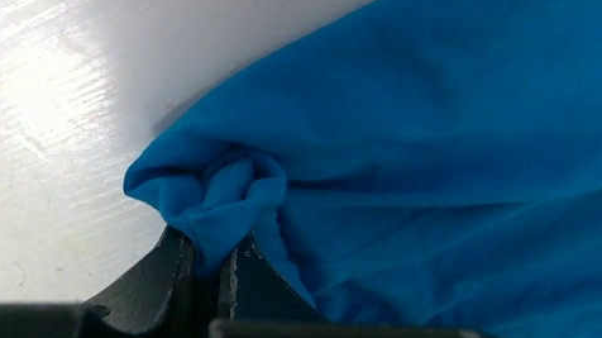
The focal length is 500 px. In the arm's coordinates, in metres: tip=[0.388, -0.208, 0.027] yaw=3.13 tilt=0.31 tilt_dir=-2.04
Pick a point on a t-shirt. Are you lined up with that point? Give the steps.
T-shirt: at (443, 109)
Going straight down, the gripper lands at: (214, 190)
Offset right in the image ≈ 0.066 m
Offset up in the image ≈ 0.032 m
Image right, in the arm's axes = (cos(yaw), sin(yaw)) = (cos(3.13), sin(3.13)) = (-1.000, 0.012)
Image up, in the arm's axes = (-sin(yaw), cos(yaw)) = (-0.012, -1.000)
Move = offset right × image right + offset up × image up = 0.066 × (-1.000, 0.012) + 0.032 × (-0.012, -1.000) = (-0.066, -0.031) m
Goal = tip + move = (0.388, -0.208) + (-0.066, -0.031) = (0.322, -0.239) m
Length of the move = √((-0.066)² + (-0.031)²) = 0.073 m
Lined up (within 0.02 m)? 0.073 ≥ 0.02, so no
